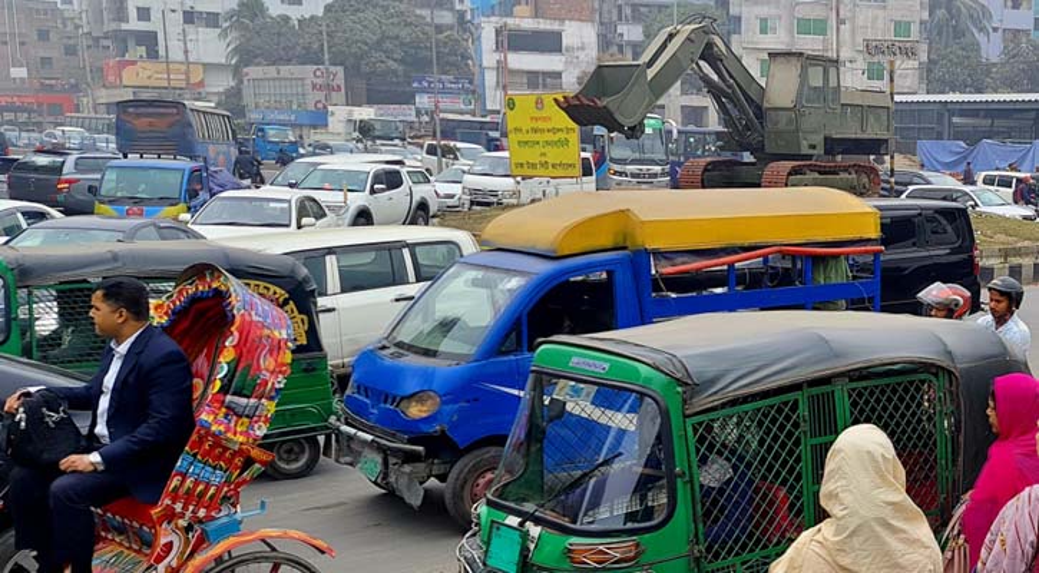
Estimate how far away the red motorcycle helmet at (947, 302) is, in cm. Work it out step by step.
Endpoints: (916, 296), (971, 303)
Physical size: about 38.1 cm
Apparent size = sqrt((971 - 916)^2 + (303 - 296)^2) = 55 px
Focal length: about 1200 px
Distance from the camera = focal length * physical size / apparent size = 1200 * 38.1 / 55 = 831.3 cm
